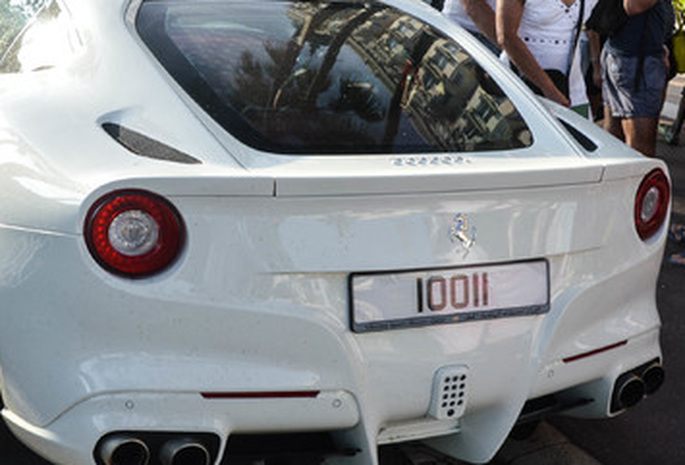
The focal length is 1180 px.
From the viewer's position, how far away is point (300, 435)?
10.0ft

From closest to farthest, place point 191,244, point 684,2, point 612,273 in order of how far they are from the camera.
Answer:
point 191,244 < point 612,273 < point 684,2

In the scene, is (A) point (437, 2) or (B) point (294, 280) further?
(A) point (437, 2)

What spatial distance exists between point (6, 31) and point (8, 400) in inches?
68.2

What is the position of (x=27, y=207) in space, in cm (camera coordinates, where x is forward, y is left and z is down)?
(305, 82, -7)

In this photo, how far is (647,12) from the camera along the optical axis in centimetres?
587

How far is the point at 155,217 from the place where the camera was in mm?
2815

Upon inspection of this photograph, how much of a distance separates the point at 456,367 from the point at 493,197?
0.45 meters

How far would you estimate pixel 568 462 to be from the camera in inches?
152

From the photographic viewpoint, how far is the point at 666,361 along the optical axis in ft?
15.8

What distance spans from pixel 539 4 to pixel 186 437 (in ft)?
10.4

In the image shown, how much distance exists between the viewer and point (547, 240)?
3.16m

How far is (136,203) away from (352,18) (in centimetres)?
138

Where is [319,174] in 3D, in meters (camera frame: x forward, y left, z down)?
(2.92, 0.06, -0.14)

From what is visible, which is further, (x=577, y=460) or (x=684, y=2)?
(x=684, y=2)

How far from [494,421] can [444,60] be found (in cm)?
127

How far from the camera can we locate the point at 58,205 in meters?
2.93

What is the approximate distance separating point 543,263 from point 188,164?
987mm

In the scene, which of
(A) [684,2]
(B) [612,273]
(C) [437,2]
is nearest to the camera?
(B) [612,273]

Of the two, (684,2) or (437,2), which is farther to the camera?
(684,2)

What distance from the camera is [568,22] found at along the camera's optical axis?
5.39 metres

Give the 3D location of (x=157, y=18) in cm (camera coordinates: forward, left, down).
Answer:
(368, 58, -67)

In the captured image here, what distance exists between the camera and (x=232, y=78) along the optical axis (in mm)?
3440
